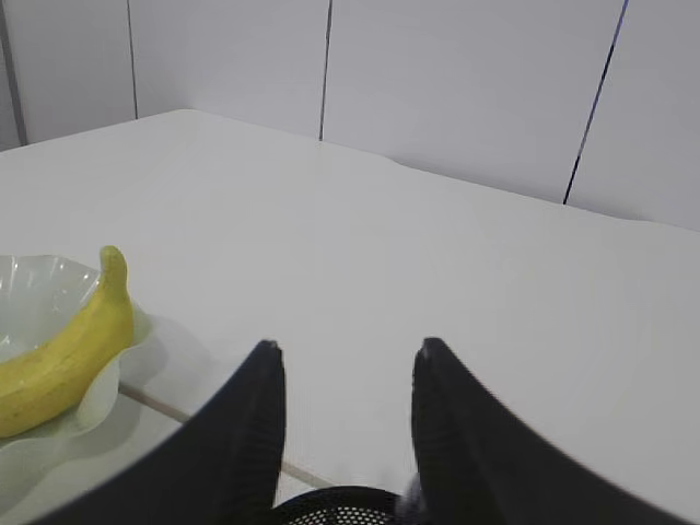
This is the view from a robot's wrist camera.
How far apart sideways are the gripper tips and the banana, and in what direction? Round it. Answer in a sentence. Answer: The TCP must translate sideways to align with the banana, by 0.17 m to the left.
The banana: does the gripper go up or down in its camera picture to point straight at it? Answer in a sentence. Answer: Judging by the wrist camera, the tool tip reaches alignment with the banana by moving down.
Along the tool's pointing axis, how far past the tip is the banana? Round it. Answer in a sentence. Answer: Measured along the approach axis, the fingertips are short of the banana by 0.15 m.
